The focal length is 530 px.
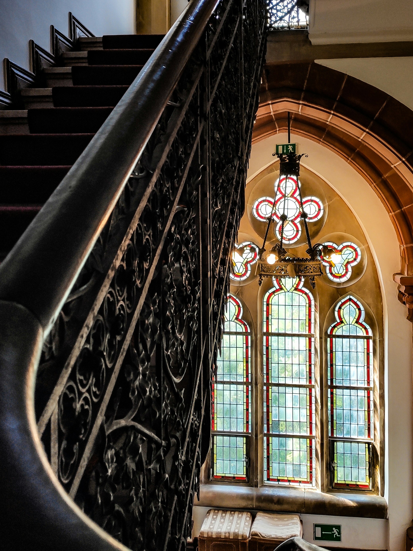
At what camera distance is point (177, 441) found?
1453mm

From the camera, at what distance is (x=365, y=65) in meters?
4.15

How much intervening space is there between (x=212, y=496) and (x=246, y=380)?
1.56 metres

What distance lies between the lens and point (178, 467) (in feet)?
4.87

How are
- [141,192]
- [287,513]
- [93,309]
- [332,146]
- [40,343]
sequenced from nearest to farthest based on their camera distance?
[40,343] < [93,309] < [141,192] < [332,146] < [287,513]

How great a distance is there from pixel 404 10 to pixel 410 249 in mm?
3106

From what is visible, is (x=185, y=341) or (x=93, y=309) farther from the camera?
(x=185, y=341)

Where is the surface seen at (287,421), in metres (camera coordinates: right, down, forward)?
(1.15, 2.05, 7.68)

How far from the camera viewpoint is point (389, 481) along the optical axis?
6714 millimetres

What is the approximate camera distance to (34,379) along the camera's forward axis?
2.16 feet

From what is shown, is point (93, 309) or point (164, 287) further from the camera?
point (164, 287)

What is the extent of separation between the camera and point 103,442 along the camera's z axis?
96 centimetres

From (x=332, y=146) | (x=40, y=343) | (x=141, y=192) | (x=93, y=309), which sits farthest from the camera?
(x=332, y=146)

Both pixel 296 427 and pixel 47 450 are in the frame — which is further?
pixel 296 427

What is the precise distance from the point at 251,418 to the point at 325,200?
10.7 ft

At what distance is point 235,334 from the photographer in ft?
25.3

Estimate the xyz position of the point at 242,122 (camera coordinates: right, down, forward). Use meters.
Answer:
(0.18, -0.79, 2.68)

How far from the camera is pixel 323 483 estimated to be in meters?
7.38

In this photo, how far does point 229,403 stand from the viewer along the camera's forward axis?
7756 millimetres

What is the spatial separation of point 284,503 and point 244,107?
595 cm

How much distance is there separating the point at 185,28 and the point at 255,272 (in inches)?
243

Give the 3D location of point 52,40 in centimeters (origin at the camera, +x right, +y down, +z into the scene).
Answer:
(-112, -171, 380)

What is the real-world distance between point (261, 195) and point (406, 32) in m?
3.78
